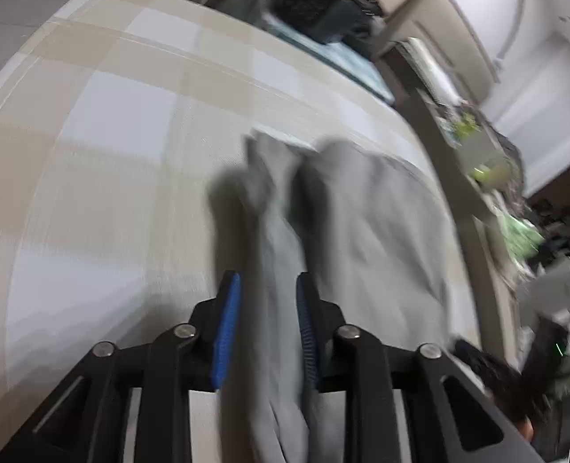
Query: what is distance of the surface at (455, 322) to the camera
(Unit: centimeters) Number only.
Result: 38.6
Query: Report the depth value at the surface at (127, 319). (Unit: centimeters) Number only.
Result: 13.8
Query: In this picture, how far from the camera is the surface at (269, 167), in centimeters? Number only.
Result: 19.3
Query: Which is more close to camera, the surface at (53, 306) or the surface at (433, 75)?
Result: surface at (53, 306)
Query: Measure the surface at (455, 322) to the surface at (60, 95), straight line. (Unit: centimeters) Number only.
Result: 60.1
